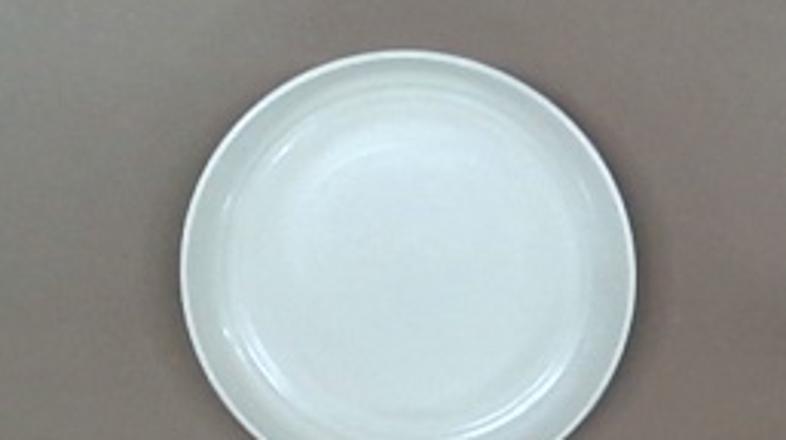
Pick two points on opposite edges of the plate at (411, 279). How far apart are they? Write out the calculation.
Real size: about 19.9 cm
Edges: (181, 273), (634, 273)
Size in pixels = 634 - 181 = 453 px
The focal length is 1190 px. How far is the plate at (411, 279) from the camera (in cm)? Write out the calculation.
Distance from the camera = focal length * real size / size in pixels = 1190 * 19.9 / 453 = 52.3 cm
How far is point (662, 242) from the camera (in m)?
0.537
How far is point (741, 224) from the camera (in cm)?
53.5
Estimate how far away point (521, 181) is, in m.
0.527
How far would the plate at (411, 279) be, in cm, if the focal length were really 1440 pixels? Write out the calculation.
Distance from the camera = focal length * real size / size in pixels = 1440 * 19.9 / 453 = 63.3 cm
